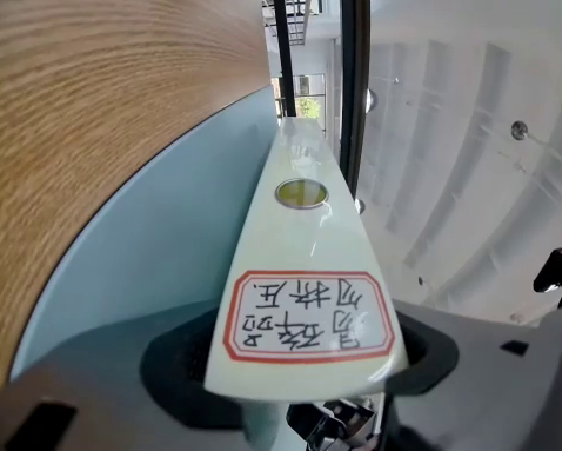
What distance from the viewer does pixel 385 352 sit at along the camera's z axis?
0.059 m

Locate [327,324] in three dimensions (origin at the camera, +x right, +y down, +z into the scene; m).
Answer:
(0.019, 0.044, 0.071)

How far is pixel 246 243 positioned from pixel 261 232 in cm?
1.1

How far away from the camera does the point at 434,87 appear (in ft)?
7.448

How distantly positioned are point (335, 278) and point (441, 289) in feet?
16.059

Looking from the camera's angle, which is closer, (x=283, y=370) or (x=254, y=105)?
(x=283, y=370)

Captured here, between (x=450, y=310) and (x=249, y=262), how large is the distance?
4853 millimetres

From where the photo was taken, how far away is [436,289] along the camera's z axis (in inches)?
126.23

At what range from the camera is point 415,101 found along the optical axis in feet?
9.581

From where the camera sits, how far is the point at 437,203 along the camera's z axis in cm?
310.2

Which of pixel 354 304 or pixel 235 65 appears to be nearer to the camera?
pixel 354 304

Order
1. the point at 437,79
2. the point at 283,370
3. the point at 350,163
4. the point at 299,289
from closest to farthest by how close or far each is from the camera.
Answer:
the point at 283,370 → the point at 299,289 → the point at 350,163 → the point at 437,79

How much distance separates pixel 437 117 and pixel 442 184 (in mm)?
1475

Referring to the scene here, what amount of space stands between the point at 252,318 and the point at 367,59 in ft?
2.062

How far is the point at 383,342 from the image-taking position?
63 mm

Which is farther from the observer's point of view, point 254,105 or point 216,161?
point 254,105

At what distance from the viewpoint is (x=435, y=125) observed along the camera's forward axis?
2614 mm

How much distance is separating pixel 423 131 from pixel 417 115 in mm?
429

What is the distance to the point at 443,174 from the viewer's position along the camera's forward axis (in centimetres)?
277.0

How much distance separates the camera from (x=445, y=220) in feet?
9.661

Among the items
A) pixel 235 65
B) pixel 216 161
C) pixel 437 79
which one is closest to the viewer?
pixel 216 161

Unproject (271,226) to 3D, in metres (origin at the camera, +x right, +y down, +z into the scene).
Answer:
(-0.006, 0.001, 0.110)

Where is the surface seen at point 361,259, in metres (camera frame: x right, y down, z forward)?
(0.044, 0.019, 0.091)
